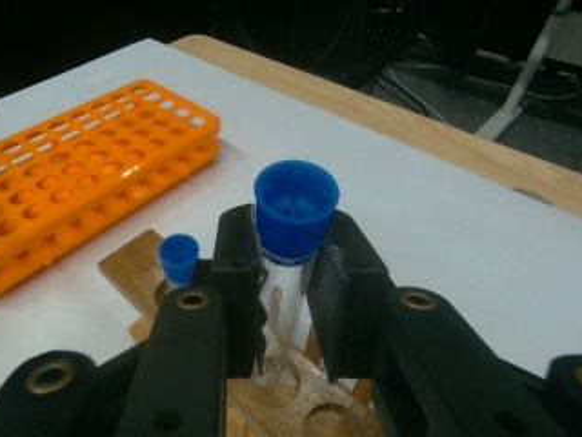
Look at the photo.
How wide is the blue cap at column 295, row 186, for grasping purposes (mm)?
14 millimeters
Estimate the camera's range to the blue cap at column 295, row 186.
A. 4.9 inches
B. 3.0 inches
B
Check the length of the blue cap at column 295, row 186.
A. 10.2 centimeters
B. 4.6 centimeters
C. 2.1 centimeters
C
